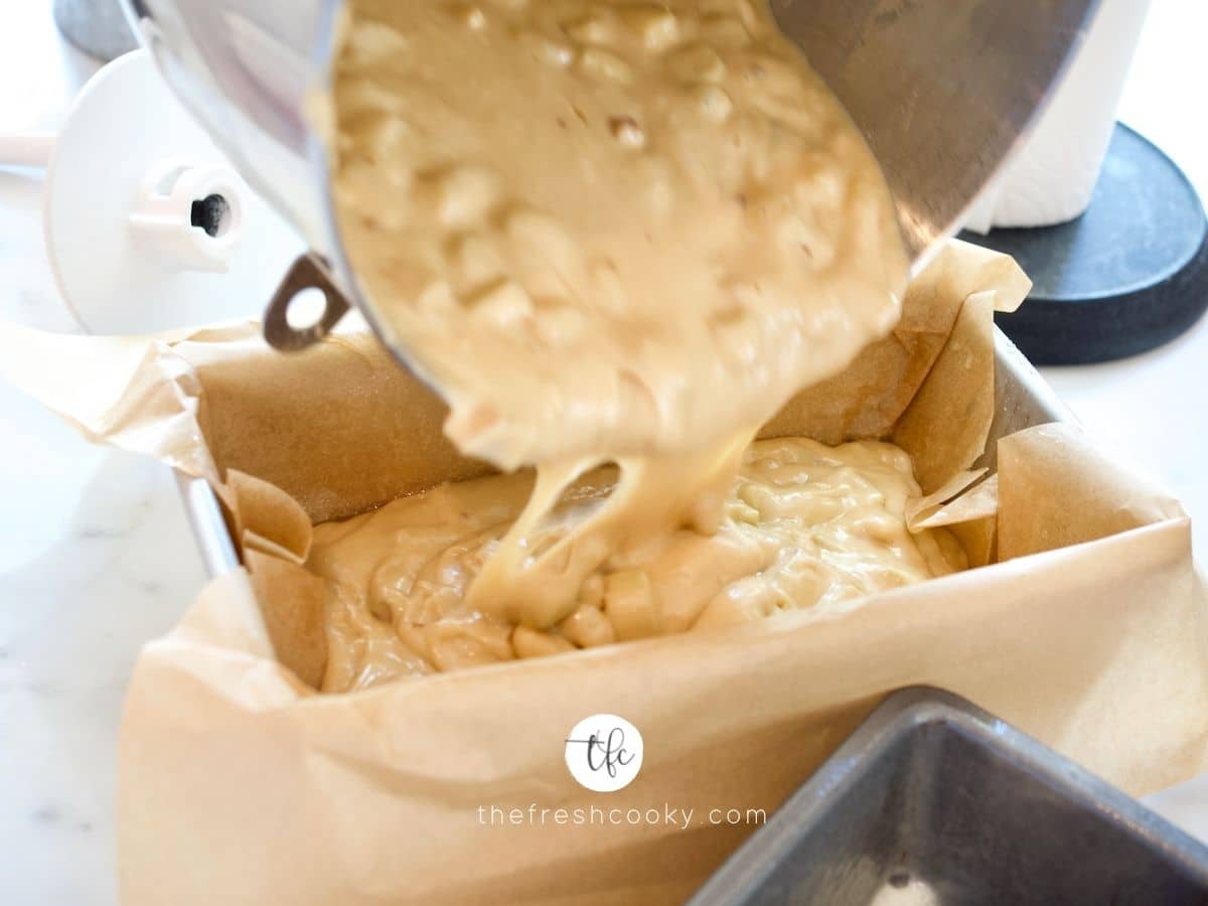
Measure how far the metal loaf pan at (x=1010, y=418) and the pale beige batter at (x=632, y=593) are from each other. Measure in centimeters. It's about 13 cm.
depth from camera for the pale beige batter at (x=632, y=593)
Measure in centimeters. It's roughly 50 cm from the lens.
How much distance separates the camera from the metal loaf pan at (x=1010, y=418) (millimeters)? Depth: 557 mm.
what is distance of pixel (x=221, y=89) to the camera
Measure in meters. Depth: 0.38 m.
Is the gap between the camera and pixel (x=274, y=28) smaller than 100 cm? yes
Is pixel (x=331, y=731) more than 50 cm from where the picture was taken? no
